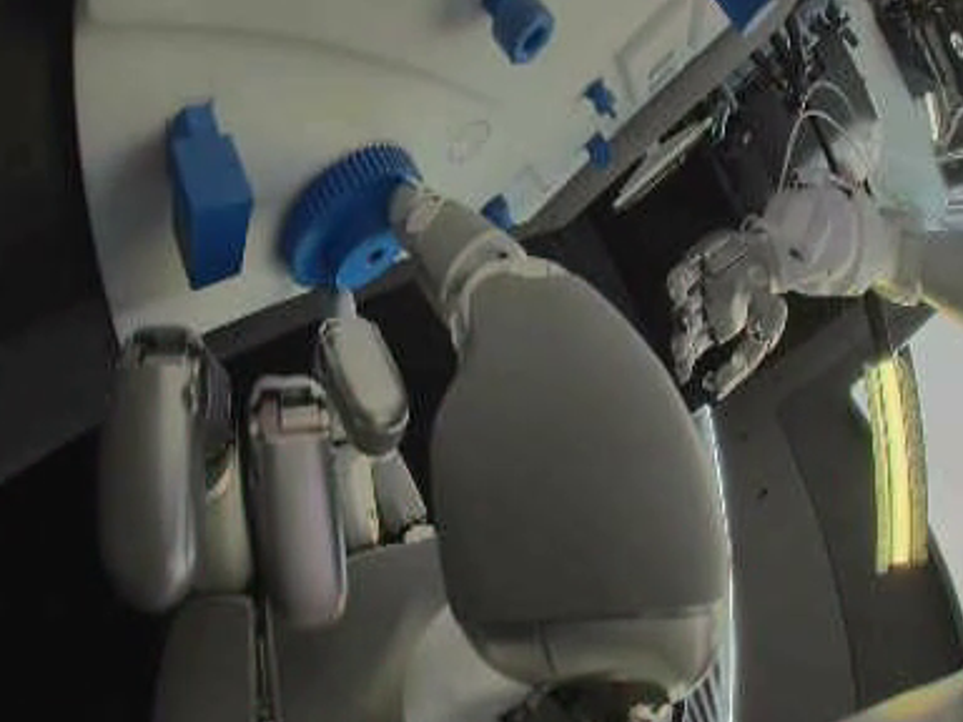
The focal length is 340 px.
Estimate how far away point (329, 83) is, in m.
0.080
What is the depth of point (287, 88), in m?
0.073
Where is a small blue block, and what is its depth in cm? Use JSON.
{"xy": [206, 194], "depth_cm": 5.3}
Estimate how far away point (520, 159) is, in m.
0.217
